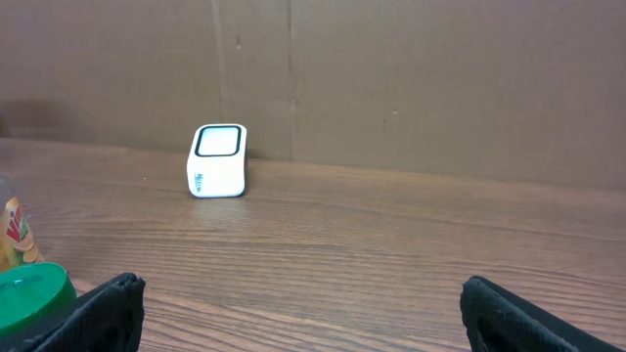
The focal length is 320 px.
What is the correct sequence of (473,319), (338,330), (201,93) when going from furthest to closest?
(201,93) → (338,330) → (473,319)

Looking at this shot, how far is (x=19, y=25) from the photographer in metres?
0.677

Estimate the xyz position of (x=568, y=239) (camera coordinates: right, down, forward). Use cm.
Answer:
(34.7, 8.7, 42.1)

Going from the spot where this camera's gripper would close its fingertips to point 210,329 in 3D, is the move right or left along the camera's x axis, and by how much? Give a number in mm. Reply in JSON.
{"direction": "left", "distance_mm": 93}

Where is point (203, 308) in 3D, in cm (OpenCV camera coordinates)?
(-10.7, 13.4, 31.6)

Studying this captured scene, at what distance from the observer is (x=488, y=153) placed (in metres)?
0.559

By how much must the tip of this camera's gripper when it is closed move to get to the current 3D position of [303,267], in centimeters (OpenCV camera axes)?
(-0.7, 7.4, 27.7)

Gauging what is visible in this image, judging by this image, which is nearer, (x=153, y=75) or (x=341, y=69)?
(x=341, y=69)

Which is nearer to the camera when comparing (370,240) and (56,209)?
(370,240)

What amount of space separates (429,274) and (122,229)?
0.406 meters

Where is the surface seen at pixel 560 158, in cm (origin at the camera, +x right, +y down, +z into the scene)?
(42.8, -2.7, 53.6)

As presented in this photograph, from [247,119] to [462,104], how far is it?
39.8 cm

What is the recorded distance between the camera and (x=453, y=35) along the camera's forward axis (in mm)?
498

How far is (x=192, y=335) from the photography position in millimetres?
288

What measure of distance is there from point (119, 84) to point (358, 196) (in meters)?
0.563

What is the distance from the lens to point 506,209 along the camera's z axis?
0.487m

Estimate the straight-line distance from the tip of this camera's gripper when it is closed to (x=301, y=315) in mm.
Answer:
238

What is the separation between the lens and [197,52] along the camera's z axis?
0.608 metres

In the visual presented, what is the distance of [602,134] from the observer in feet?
1.661

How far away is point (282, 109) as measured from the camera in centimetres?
61.5

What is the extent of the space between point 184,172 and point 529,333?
0.613 m

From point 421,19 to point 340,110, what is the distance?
19.7 cm

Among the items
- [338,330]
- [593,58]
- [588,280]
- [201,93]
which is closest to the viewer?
[338,330]

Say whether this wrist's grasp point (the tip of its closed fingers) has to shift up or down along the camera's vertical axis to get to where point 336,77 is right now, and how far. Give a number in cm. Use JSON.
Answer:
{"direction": "up", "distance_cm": 20.8}

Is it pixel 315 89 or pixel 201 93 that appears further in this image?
pixel 201 93

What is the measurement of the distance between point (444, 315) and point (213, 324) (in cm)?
22.4

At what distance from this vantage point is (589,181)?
0.540 metres
